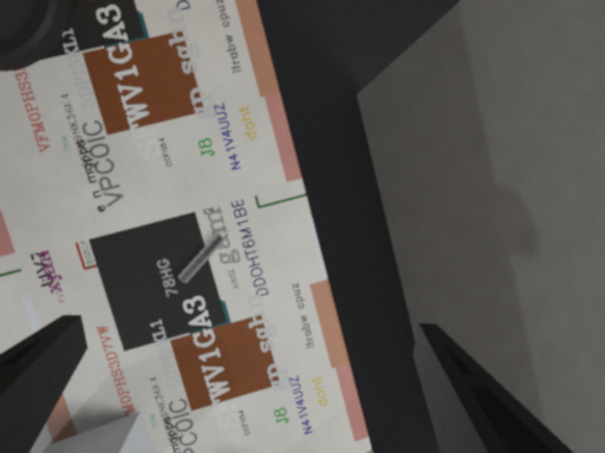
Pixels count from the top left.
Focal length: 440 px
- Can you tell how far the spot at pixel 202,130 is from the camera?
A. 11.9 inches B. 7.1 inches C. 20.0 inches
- A.
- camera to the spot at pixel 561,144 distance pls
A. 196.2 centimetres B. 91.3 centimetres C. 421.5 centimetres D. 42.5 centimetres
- D.
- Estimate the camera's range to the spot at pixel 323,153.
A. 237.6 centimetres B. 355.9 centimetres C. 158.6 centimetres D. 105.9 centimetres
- D.
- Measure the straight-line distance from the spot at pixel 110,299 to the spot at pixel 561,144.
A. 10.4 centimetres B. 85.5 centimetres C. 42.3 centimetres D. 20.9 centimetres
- C.
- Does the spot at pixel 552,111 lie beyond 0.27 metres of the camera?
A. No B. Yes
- B.
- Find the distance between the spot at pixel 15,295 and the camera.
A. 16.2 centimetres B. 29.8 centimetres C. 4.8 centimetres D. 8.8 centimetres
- B.
